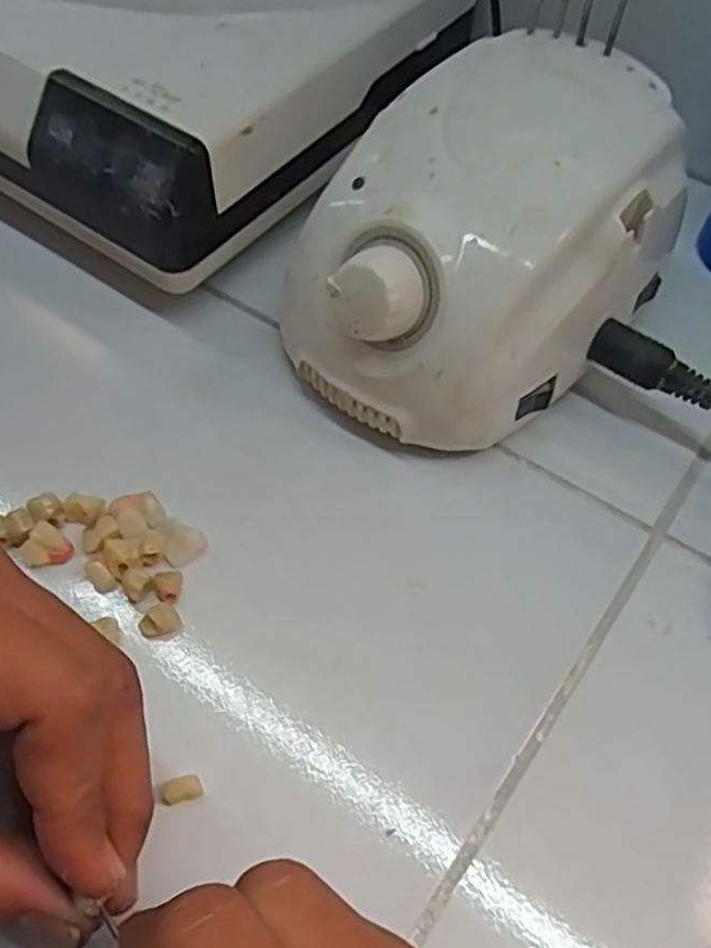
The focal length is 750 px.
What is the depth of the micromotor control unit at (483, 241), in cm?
27.1
